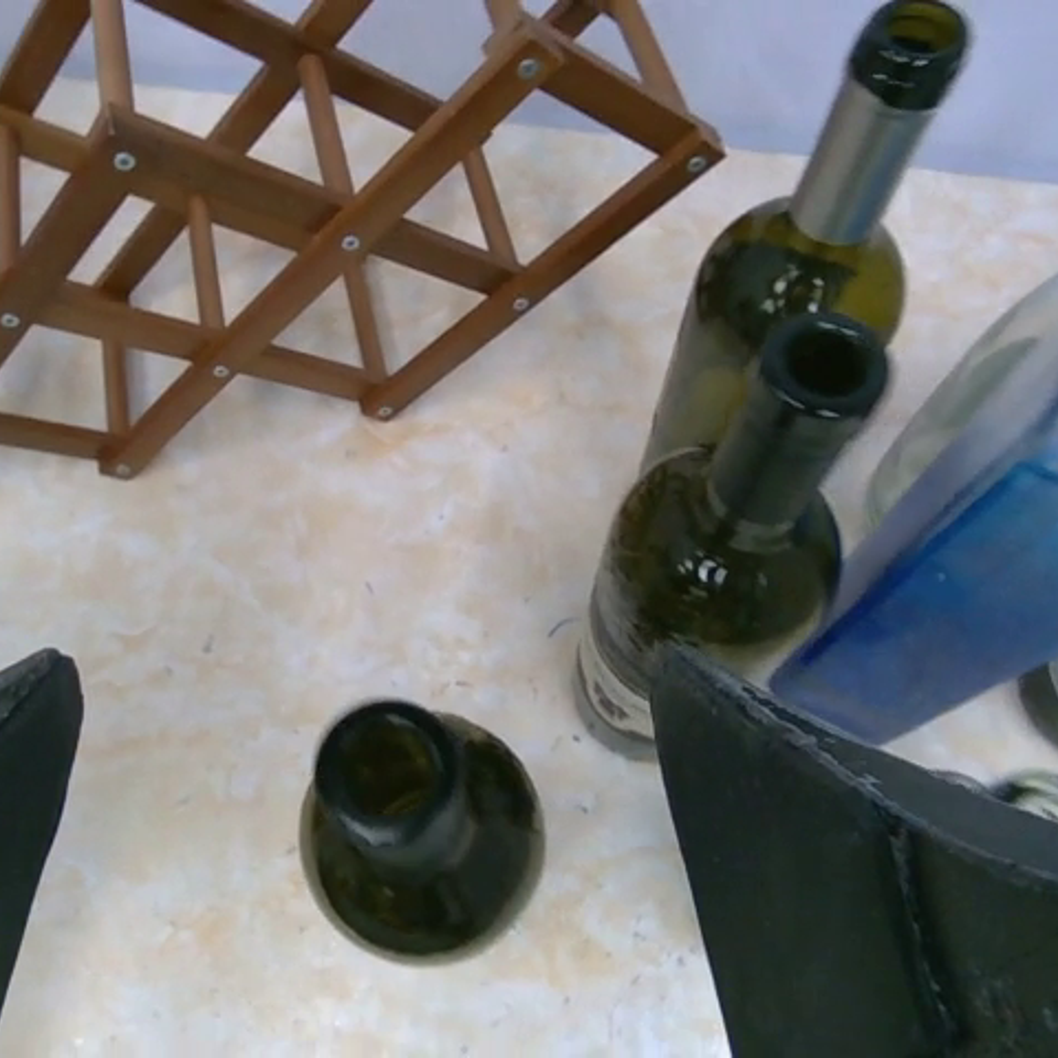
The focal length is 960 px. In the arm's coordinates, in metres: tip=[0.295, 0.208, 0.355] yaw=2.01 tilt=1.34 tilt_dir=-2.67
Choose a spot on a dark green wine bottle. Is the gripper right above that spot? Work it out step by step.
Dark green wine bottle: pixel (419, 816)
Where the gripper would land: (395, 745)
Gap right in the picture ≈ 0.005 m
Gap up in the picture ≈ -0.013 m
Picture right, in the arm's axes = (cos(yaw), sin(yaw)) = (cos(2.01), sin(2.01)) = (-0.425, 0.905)
Picture up, in the arm's axes = (-sin(yaw), cos(yaw)) = (-0.905, -0.425)
Move = gap right * picture right + gap up * picture up = 0.005 * (-0.425, 0.905) + (-0.013) * (-0.905, -0.425) = (0.010, 0.010) m
Goal = tip + move = (0.295, 0.208) + (0.010, 0.010) = (0.305, 0.218) m
Length of the move = sqrt(0.010^2 + 0.010^2) = 0.014 m
Lined up (within 0.02 m)? 0.014 < 0.02, so yes
